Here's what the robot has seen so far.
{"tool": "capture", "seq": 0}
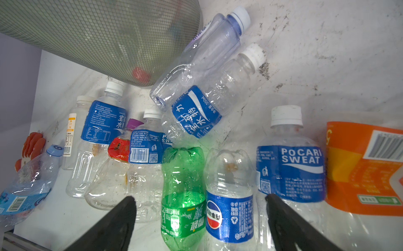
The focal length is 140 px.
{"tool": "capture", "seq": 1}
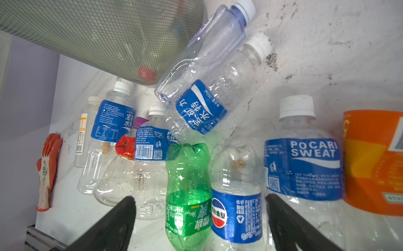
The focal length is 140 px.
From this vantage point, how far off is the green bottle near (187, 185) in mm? 175
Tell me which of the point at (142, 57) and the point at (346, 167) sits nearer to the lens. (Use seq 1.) point at (346, 167)
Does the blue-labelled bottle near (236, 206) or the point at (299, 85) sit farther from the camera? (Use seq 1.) point at (299, 85)
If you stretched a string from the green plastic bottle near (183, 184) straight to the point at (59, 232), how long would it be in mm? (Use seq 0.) 409
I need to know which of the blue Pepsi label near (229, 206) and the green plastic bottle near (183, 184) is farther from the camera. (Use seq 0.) green plastic bottle
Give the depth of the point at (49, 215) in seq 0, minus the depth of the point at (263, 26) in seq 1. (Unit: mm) 162
